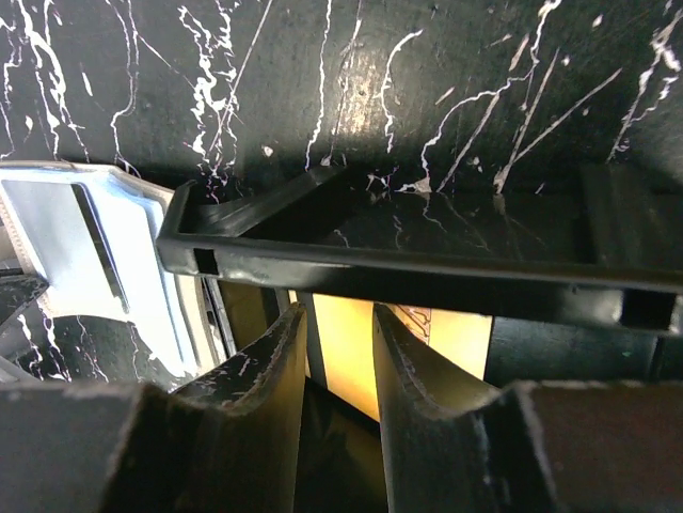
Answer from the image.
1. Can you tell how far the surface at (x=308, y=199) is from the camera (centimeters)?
Approximately 13.2 centimeters
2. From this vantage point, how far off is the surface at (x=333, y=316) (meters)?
Approximately 0.173 meters
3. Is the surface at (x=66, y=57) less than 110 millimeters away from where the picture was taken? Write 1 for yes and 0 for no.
0
